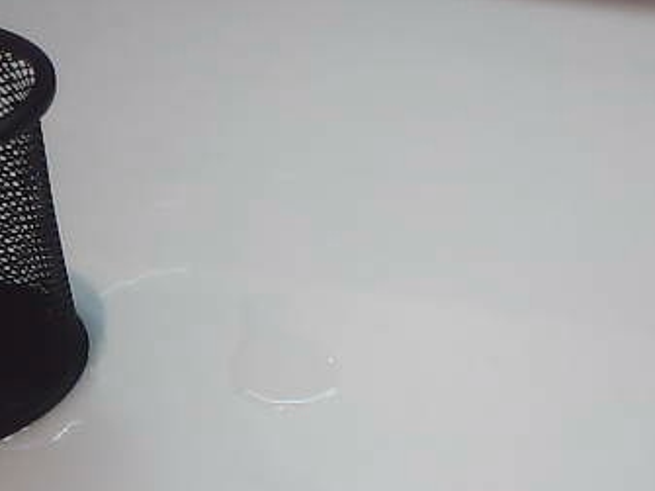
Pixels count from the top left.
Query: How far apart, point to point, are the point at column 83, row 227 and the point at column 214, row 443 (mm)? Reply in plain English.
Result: The point at column 214, row 443 lies at a distance from the point at column 83, row 227 of about 134 mm.
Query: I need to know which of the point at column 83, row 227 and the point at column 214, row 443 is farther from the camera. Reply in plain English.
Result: Of the point at column 83, row 227 and the point at column 214, row 443, the one sitting further away is the point at column 83, row 227.
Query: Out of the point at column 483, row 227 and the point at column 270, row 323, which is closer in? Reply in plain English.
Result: Of the point at column 483, row 227 and the point at column 270, row 323, the lower depth value goes to the point at column 270, row 323.
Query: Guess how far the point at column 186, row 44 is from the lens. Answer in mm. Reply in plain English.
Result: The camera sees the point at column 186, row 44 at a depth of 535 mm.
